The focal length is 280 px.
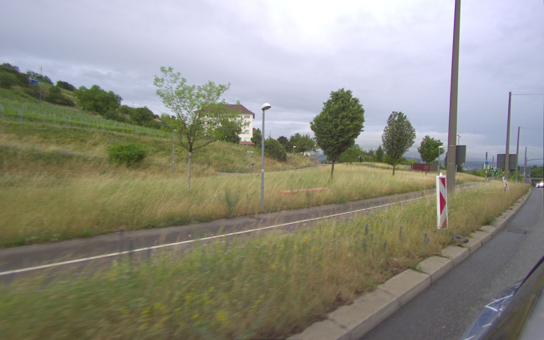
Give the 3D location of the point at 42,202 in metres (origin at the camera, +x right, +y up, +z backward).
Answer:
(-6.75, -1.03, -8.42)

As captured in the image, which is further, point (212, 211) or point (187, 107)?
point (187, 107)

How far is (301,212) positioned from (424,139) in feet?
119

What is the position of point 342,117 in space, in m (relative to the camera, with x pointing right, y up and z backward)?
(5.41, 3.43, -20.36)

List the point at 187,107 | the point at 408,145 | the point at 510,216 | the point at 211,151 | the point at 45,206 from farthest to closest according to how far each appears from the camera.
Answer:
the point at 211,151
the point at 408,145
the point at 187,107
the point at 510,216
the point at 45,206

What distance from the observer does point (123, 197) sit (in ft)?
28.9

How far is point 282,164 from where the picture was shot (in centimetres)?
4939

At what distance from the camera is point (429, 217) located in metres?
7.10

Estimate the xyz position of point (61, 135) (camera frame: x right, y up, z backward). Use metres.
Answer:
(-20.64, 3.03, -28.13)

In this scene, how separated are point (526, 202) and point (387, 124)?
18.9m

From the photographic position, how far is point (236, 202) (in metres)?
10.6

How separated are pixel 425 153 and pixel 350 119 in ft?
86.9

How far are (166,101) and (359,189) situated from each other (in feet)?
39.6

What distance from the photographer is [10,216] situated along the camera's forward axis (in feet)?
23.0

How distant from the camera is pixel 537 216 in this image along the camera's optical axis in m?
9.59

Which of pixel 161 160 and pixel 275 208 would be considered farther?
pixel 161 160

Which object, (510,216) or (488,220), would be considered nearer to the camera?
(488,220)

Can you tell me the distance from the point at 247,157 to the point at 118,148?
21026 mm

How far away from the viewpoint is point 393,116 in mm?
31073

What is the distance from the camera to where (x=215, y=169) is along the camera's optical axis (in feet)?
113

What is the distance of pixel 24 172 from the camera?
1699 centimetres

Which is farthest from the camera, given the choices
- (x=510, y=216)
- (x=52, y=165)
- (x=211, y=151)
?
(x=211, y=151)

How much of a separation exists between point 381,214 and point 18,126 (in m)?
33.4
